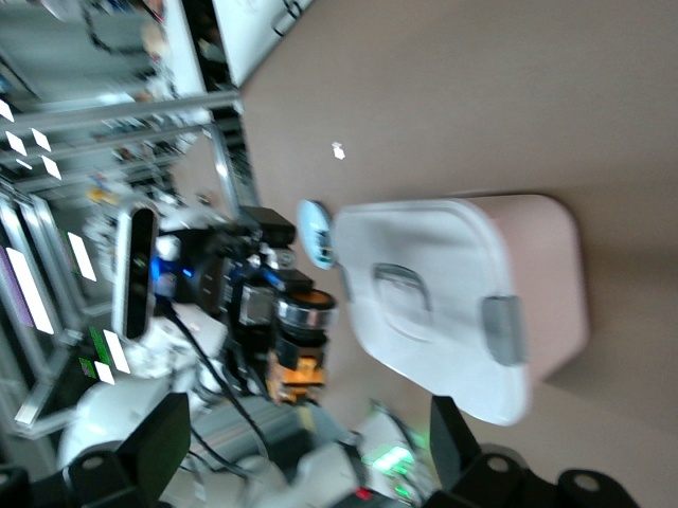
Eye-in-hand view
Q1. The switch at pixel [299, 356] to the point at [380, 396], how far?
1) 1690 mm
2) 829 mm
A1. 2)

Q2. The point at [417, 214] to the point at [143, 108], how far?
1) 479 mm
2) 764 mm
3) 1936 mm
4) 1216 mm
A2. 4)

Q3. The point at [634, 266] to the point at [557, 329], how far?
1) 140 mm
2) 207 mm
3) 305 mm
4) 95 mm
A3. 4)

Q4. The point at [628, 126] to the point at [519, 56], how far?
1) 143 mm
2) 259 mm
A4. 1)

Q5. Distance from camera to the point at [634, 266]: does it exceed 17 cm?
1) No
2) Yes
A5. 2)

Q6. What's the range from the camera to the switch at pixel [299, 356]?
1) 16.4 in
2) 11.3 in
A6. 2)

